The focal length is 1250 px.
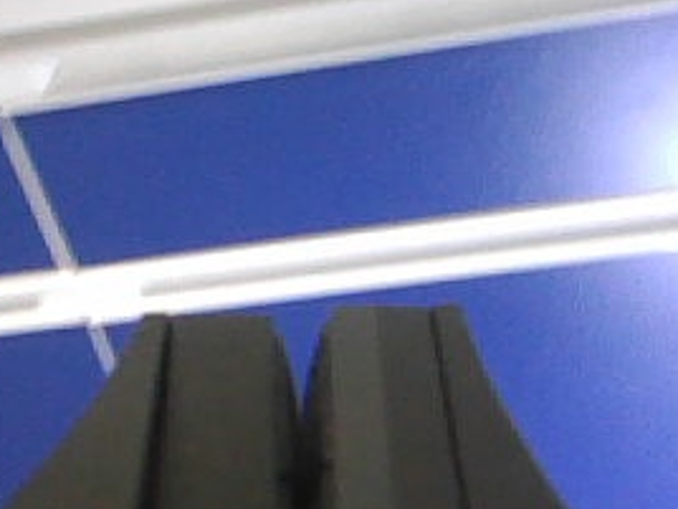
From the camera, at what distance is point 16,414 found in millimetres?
712

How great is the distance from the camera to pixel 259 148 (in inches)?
22.68

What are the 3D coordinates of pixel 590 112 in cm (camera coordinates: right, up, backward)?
(11.4, 6.4, -56.6)

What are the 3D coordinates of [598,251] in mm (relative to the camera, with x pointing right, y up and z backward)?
(129, 2, -632)

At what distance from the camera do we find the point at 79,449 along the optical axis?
3.85 inches

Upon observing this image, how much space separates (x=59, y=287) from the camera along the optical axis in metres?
0.641

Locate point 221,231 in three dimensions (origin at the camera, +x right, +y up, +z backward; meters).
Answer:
(-0.057, 0.011, -0.615)

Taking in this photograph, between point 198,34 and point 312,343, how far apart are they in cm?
20.7

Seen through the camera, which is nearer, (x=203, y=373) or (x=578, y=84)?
(x=203, y=373)

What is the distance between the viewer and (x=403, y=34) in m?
0.531

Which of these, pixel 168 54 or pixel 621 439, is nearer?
pixel 168 54

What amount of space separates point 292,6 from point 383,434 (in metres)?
0.434

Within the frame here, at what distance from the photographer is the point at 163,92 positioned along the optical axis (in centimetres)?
55.2

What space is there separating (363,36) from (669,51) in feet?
0.437

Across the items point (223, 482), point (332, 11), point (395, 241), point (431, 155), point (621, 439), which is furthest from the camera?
point (621, 439)

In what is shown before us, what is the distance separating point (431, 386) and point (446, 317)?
0.45 inches

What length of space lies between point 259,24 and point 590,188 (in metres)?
0.184

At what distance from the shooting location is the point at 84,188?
592mm

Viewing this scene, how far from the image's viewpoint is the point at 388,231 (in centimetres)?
61.9

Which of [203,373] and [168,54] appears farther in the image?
[168,54]

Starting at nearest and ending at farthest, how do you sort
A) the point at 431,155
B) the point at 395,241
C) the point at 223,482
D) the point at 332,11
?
1. the point at 223,482
2. the point at 332,11
3. the point at 431,155
4. the point at 395,241

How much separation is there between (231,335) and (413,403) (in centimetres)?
2.1

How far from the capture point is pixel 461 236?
62.1 cm
